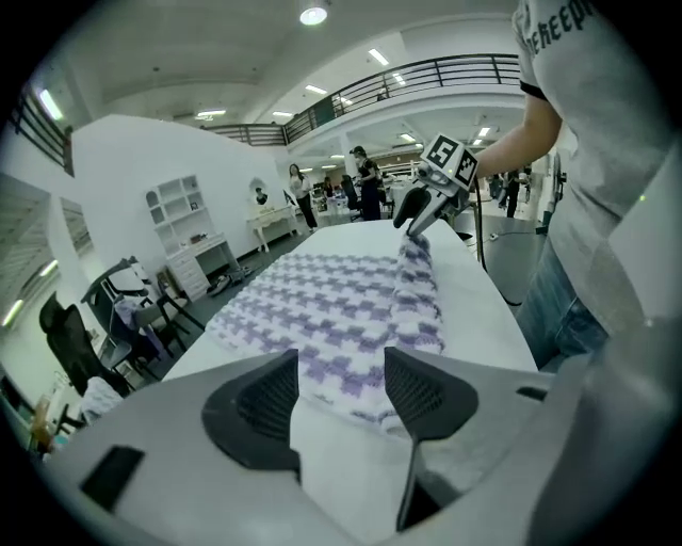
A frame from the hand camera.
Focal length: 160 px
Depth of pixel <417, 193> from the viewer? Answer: approximately 30.3 centimetres
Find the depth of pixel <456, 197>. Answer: approximately 24.5 centimetres
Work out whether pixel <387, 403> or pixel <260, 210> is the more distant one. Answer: pixel <260, 210>
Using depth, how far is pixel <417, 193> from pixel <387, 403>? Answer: approximately 36.2 centimetres
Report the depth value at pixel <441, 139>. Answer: approximately 21.3 centimetres
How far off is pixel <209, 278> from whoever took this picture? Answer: approximately 267.1 centimetres
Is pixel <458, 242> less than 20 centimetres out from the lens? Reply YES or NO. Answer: NO
